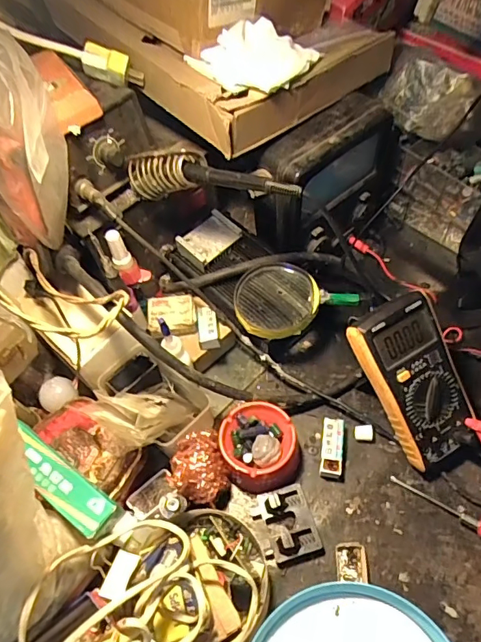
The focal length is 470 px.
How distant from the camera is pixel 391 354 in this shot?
0.458 metres

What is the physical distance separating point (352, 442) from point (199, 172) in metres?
0.325

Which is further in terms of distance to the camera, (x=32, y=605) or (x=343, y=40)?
(x=343, y=40)

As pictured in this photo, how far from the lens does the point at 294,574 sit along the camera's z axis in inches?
17.33

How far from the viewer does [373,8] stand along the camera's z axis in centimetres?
60.9

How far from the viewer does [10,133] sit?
16.46 inches

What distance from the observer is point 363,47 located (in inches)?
21.37

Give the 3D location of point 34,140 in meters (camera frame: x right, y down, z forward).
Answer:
(-0.159, -0.137, 0.379)

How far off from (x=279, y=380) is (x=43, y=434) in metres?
0.267

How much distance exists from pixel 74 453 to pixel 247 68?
1.411 ft

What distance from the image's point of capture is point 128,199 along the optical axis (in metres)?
0.555

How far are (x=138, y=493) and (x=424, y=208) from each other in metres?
0.512

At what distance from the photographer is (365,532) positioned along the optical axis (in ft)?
1.502

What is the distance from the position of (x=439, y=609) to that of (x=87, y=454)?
1.199ft

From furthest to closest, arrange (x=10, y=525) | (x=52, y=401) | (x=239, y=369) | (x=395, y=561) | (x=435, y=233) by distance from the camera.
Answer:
(x=435, y=233) → (x=239, y=369) → (x=52, y=401) → (x=395, y=561) → (x=10, y=525)

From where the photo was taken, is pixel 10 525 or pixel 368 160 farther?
pixel 368 160

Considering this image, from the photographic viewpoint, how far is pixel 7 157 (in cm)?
43.9

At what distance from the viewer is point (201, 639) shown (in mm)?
391

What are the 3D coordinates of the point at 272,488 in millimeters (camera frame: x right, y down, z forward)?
(34, 180, 494)

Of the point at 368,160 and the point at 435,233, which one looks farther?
the point at 435,233

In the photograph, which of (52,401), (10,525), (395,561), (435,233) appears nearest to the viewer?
(10,525)

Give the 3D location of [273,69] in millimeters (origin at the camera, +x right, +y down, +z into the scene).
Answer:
(34, -260, 520)

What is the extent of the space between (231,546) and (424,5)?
55.7cm
